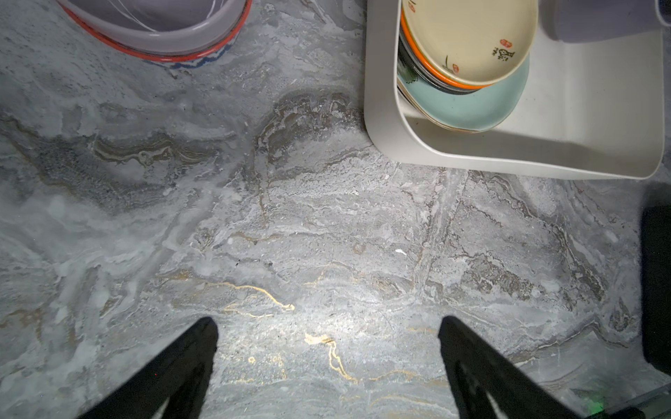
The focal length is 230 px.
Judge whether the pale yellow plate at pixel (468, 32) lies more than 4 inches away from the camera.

yes

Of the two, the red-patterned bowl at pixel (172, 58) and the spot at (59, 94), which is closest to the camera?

the red-patterned bowl at pixel (172, 58)

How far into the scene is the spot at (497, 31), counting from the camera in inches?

9.9 inches

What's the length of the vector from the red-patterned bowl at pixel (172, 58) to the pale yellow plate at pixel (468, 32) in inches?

10.8 inches

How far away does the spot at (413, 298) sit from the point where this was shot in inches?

10.4 inches

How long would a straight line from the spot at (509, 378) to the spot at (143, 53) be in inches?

8.8 inches

